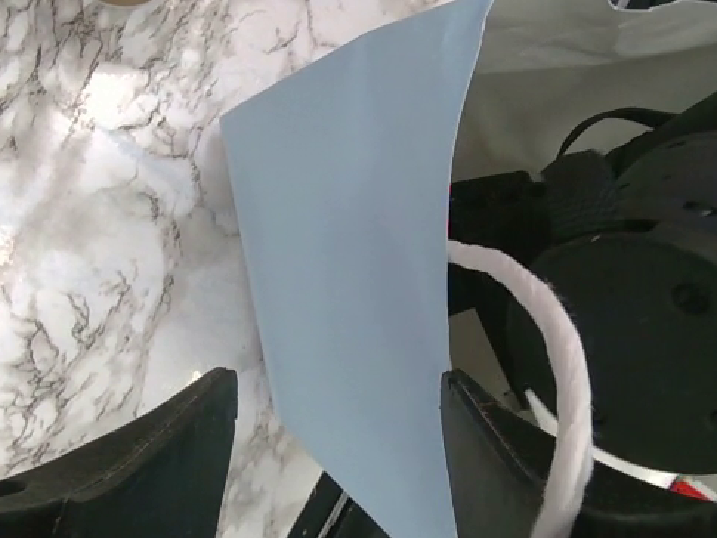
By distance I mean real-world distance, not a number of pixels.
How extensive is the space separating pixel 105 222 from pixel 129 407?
0.12m

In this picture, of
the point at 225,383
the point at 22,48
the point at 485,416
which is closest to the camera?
the point at 485,416

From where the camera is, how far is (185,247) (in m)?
0.38

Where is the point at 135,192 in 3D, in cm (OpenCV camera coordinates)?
(-14.1, -4.8, 37.0)

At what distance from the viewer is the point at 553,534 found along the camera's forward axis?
0.201 ft

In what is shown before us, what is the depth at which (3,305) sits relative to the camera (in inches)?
13.33

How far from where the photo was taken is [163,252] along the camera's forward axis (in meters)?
0.38

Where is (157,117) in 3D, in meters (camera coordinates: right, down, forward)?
(-0.128, -0.096, 0.375)

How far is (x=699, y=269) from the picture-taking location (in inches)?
4.13

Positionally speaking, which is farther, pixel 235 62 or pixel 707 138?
pixel 235 62

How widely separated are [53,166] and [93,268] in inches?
2.52

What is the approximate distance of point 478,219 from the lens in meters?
0.22

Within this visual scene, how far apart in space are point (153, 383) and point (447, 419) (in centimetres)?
28.8

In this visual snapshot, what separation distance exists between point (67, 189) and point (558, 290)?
31.8 centimetres

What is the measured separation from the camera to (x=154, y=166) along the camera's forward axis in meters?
0.38

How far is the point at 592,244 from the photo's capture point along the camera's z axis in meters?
0.12

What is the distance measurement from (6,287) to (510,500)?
346 mm

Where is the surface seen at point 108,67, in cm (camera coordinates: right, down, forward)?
(-15.3, -12.3, 36.1)

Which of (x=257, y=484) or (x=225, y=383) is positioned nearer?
(x=225, y=383)

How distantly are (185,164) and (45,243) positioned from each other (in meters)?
0.10

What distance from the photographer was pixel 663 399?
0.390ft

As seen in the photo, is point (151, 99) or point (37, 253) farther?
point (151, 99)

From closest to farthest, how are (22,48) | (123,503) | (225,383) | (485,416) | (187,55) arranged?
(123,503), (485,416), (225,383), (22,48), (187,55)
